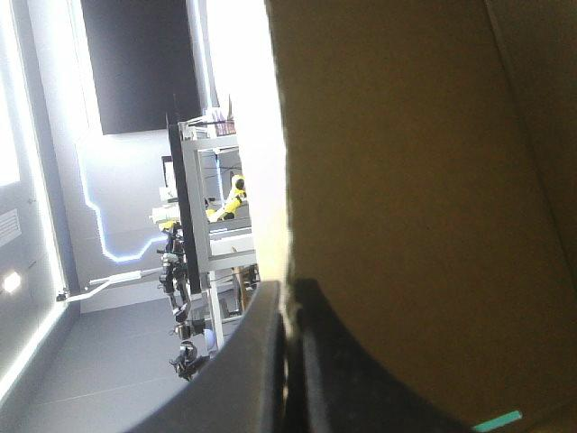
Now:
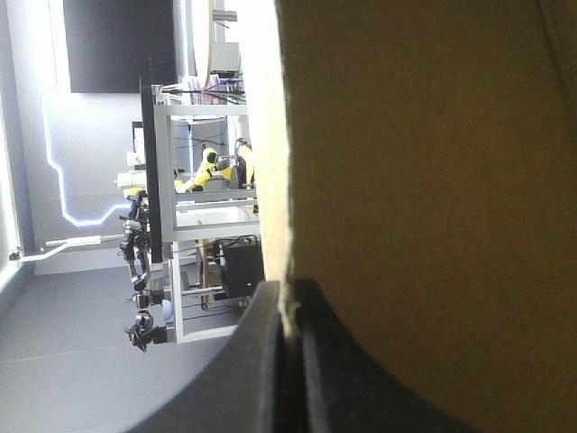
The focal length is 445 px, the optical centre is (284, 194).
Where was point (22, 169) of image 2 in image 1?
[62, 212]
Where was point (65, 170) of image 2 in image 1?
[102, 209]
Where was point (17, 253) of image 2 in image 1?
[63, 294]
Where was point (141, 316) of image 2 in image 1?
[185, 346]
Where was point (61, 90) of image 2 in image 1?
[94, 133]
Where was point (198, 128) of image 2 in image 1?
[225, 156]
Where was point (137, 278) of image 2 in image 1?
[178, 309]
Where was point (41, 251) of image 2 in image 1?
[86, 290]
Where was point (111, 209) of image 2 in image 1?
[148, 244]
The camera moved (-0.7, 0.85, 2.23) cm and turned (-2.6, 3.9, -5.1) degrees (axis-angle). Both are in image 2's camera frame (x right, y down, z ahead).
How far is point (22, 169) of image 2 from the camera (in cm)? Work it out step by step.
In image 1: (62, 212)
Lens distortion: small
With the camera's turn undone = (62, 212) rotated by (2.6, -3.9, 5.1) degrees = (23, 170)
Parallax in x = 23 - 22 = 1 px, too small to triangulate
Depth ≈ 460.0 cm
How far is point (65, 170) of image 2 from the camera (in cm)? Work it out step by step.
In image 1: (102, 209)
Lens distortion: small
With the camera's turn undone = (102, 209) rotated by (2.6, -3.9, 5.1) degrees = (66, 171)
Parallax in x = 66 - 65 = 1 px, too small to triangulate
Depth ≈ 472.6 cm
